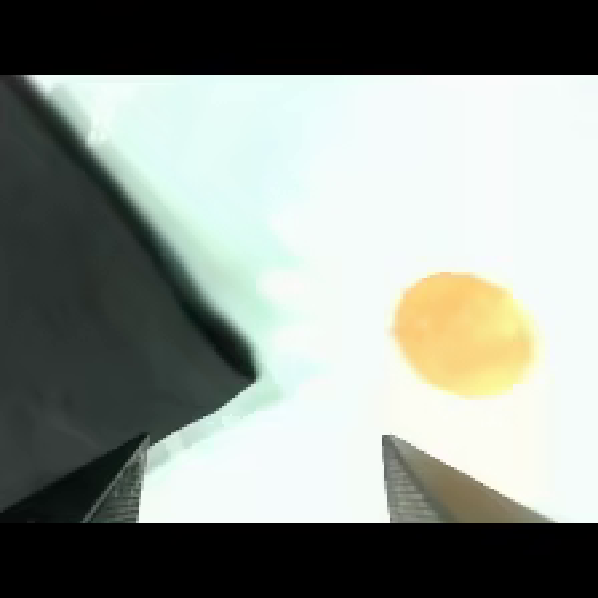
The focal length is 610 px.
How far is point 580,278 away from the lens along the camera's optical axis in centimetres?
14.8

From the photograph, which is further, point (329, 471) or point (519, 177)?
point (329, 471)

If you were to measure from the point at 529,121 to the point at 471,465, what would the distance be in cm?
10.5

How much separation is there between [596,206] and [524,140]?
0.023 m

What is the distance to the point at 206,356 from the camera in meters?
0.223

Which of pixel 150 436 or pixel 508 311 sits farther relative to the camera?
pixel 150 436

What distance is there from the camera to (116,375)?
25.6 centimetres

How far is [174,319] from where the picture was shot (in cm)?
22.2

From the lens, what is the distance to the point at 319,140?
16.1cm

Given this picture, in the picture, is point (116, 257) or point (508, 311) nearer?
point (508, 311)

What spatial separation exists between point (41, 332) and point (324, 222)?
151 mm

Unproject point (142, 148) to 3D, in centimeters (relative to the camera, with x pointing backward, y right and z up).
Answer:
(-19.1, -3.7, 5.8)

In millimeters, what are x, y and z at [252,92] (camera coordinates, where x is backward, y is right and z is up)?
(-164, -2, 64)

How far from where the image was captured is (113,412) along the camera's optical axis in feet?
0.889

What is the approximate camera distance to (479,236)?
15.4 cm

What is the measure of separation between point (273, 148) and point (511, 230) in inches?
2.60

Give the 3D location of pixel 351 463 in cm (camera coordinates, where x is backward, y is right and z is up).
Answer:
(-21.6, 3.2, -4.6)

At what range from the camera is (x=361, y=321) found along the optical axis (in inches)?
7.12

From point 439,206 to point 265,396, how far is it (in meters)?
0.095

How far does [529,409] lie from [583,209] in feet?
0.194

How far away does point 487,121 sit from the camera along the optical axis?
0.461ft
